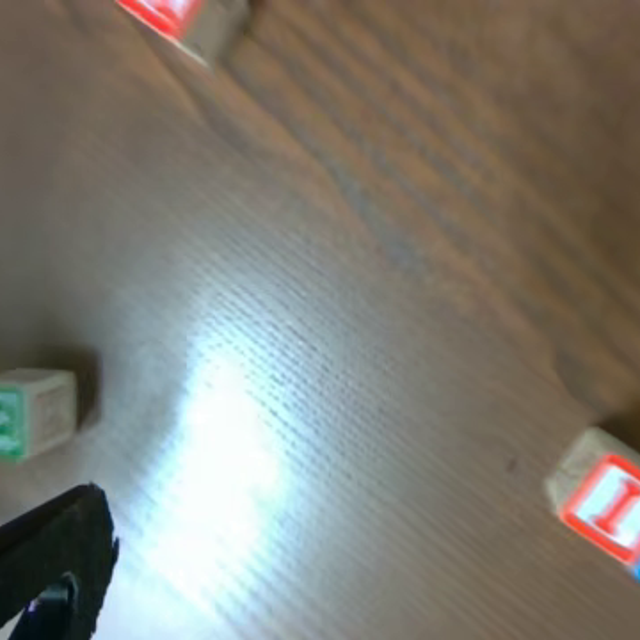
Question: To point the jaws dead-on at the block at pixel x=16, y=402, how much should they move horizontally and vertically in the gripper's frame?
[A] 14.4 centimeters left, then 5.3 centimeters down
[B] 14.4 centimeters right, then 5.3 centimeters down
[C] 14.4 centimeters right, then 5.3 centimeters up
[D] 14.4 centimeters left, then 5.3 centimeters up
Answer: A

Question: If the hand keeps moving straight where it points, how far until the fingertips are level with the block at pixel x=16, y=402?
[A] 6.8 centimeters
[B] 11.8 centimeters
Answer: B

